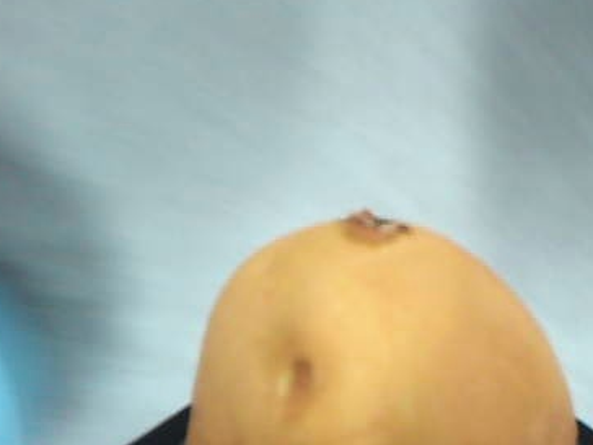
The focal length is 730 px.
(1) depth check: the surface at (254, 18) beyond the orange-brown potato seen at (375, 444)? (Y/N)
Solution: Y
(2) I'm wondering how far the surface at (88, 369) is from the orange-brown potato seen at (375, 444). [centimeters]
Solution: 22.4 centimeters
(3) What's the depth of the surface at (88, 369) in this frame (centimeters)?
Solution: 28.5 centimeters
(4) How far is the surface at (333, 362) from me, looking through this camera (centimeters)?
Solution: 8.5 centimeters
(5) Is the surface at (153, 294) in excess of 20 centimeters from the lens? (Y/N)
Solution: Y
